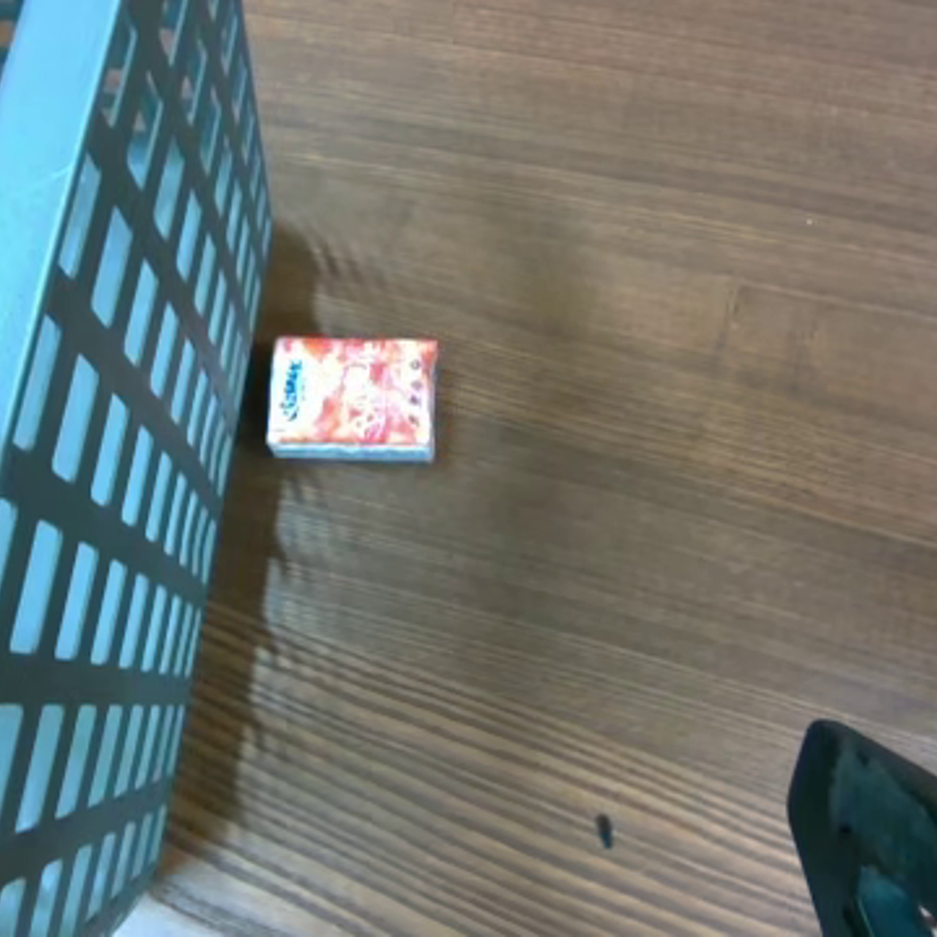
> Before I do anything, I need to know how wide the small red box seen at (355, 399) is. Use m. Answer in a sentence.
It measures about 0.074 metres.
